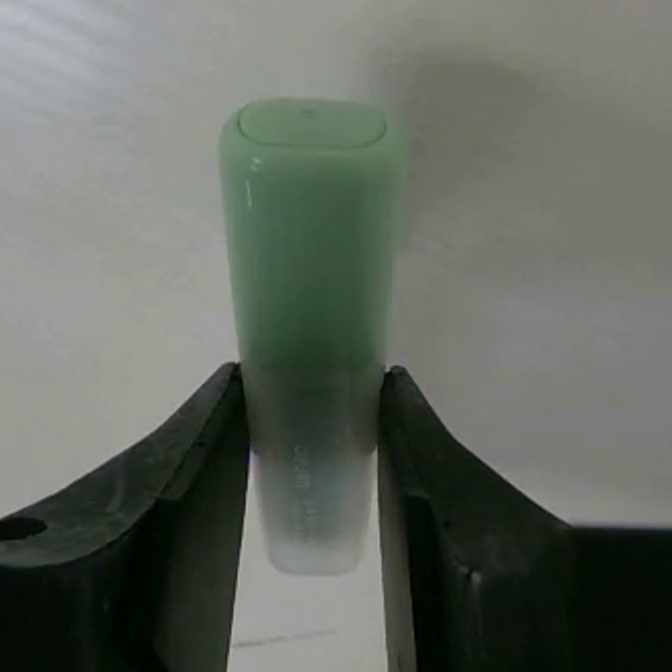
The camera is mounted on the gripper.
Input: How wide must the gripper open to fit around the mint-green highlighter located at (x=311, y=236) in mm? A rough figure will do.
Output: 23 mm
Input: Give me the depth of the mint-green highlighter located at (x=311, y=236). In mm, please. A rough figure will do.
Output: 112 mm
